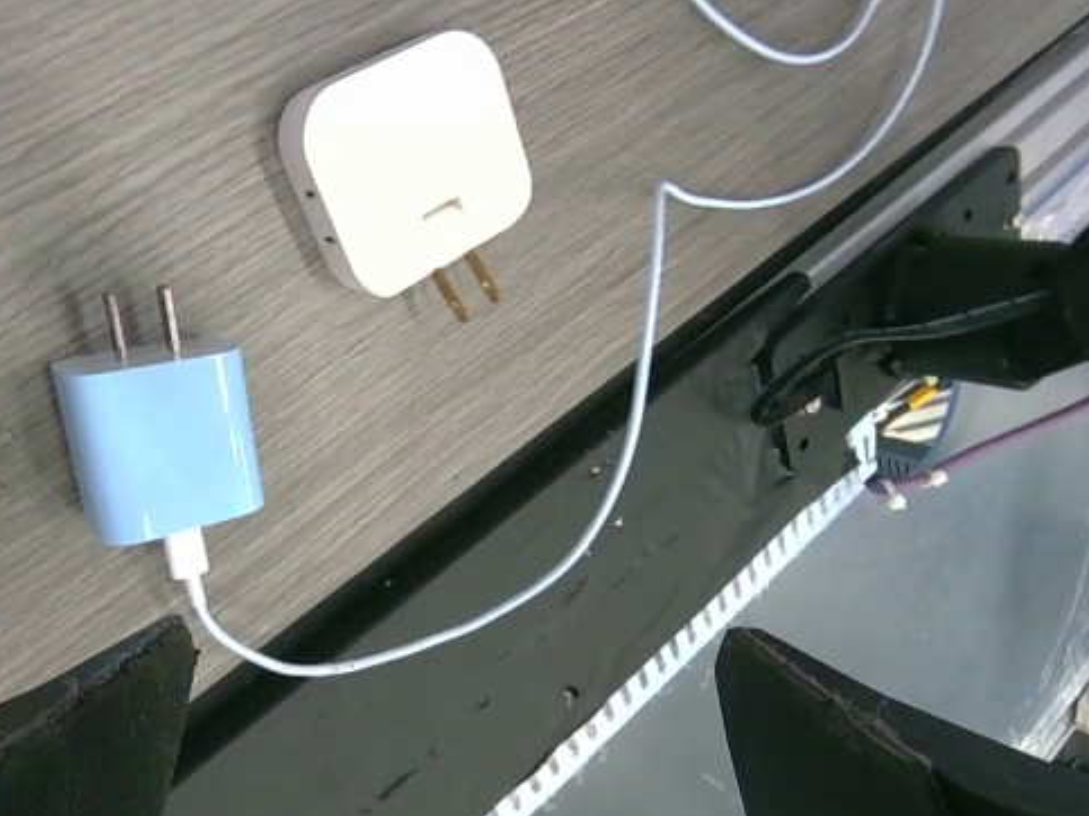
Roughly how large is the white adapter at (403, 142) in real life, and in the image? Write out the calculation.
Real size: about 5.6 cm
Endpoints: (369, 60), (453, 262)
Size in pixels = sqrt((453 - 369)^2 + (262 - 60)^2) = 219 px
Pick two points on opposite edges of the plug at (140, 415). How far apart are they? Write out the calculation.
Real size: about 4.2 cm
Endpoints: (67, 431), (245, 394)
Size in pixels = sqrt((245 - 67)^2 + (431 - 394)^2) = 182 px
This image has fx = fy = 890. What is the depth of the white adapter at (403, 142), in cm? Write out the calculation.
Distance from the camera = focal length * real size / size in pixels = 890 * 5.6 / 219 = 22.8 cm
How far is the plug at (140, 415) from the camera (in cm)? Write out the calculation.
Distance from the camera = focal length * real size / size in pixels = 890 * 4.2 / 182 = 20.5 cm
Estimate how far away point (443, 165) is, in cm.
24.1
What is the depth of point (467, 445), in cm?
29.5
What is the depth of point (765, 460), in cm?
39.2
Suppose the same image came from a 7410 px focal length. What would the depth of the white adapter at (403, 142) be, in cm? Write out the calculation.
Distance from the camera = focal length * real size / size in pixels = 7410 * 5.6 / 219 = 189.5 cm
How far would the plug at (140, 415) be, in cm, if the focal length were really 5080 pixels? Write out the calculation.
Distance from the camera = focal length * real size / size in pixels = 5080 * 4.2 / 182 = 117.2 cm
